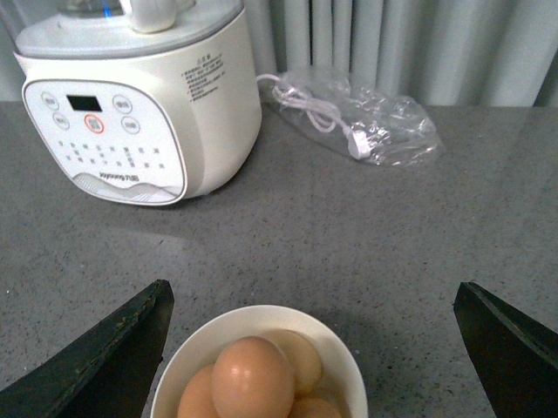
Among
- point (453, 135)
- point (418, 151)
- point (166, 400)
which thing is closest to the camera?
point (166, 400)

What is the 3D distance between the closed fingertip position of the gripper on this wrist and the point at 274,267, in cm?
21.7

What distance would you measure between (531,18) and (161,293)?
547 millimetres

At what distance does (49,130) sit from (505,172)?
0.476 meters

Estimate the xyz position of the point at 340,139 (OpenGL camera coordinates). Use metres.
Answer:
(0.077, 0.094, -0.441)

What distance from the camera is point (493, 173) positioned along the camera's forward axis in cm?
38.7

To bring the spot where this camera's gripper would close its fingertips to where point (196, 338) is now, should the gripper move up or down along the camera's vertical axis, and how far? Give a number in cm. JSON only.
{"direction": "down", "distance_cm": 5.7}

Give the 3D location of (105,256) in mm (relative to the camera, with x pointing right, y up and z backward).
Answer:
(-172, -43, -341)

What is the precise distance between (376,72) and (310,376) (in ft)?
1.429

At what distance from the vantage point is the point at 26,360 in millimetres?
268

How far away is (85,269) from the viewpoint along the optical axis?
0.331m

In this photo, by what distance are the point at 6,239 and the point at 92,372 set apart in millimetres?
400

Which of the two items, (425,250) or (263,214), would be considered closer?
(425,250)

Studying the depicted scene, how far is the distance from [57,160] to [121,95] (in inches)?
5.19

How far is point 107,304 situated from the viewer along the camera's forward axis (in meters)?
0.300

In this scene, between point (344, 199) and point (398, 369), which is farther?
point (344, 199)

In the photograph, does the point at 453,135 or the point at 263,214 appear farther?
the point at 453,135

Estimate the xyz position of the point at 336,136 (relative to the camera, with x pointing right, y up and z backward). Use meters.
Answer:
(0.073, 0.099, -0.444)

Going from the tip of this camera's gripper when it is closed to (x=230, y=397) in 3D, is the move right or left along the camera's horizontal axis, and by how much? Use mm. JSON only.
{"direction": "left", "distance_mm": 32}

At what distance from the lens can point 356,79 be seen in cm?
47.2

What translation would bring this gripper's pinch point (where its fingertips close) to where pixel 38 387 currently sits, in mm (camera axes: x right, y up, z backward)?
(-51, -9, 39)

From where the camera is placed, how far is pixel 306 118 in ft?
1.551

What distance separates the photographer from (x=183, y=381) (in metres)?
0.209

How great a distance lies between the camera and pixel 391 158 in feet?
1.324

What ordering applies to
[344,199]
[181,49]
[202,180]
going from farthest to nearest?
[344,199]
[202,180]
[181,49]

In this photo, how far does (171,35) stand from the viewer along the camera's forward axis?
278mm

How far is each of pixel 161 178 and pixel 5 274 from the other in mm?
181
